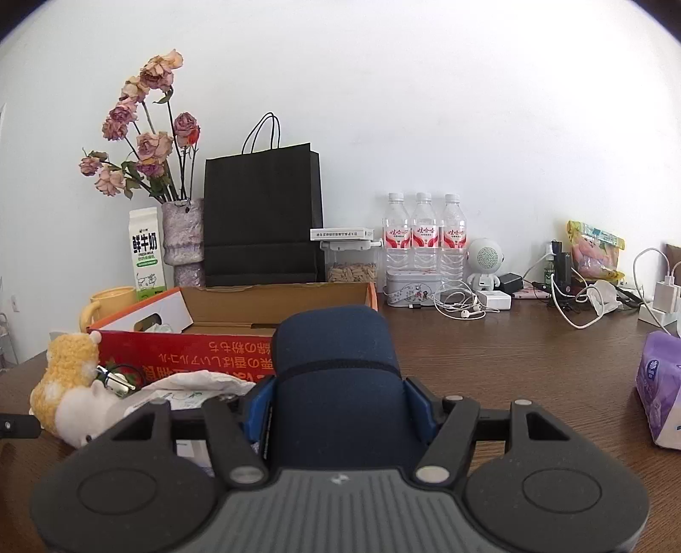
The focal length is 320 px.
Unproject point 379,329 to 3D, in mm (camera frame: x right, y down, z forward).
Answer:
(15, 8, 123)

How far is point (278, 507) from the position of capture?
0.046 meters

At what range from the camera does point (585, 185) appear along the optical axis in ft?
1.977

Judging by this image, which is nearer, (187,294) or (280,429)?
(280,429)

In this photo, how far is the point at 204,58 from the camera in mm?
616

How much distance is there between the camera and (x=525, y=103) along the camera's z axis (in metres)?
0.573

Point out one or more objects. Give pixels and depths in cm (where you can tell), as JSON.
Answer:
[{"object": "open red cardboard box", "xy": [192, 353], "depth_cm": 26.8}, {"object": "navy folded umbrella", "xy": [336, 353], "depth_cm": 11.2}, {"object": "purple tissue pack", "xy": [660, 396]}]

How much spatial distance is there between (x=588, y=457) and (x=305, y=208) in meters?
0.604

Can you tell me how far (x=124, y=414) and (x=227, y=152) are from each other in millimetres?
703

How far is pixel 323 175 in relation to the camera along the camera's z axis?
26.88 inches

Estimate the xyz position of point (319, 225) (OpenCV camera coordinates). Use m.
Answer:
(-0.045, -0.169, 0.638)

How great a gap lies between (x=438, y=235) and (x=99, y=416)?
0.655 metres

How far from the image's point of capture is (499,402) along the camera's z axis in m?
0.265

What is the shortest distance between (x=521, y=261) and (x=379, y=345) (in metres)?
0.716

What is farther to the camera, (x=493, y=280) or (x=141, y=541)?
(x=493, y=280)

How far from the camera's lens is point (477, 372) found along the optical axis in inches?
12.85

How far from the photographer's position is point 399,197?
649 mm
